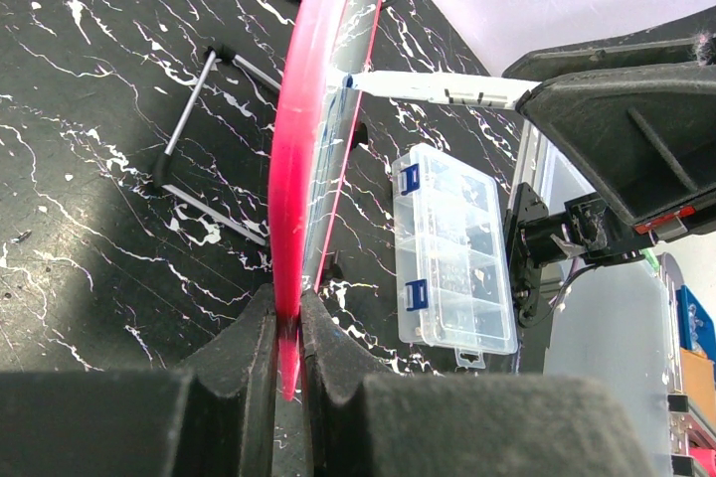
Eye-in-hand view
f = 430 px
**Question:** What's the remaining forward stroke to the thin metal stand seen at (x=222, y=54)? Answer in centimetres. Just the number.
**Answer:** 27.5

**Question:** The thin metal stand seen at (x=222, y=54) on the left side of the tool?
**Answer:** yes

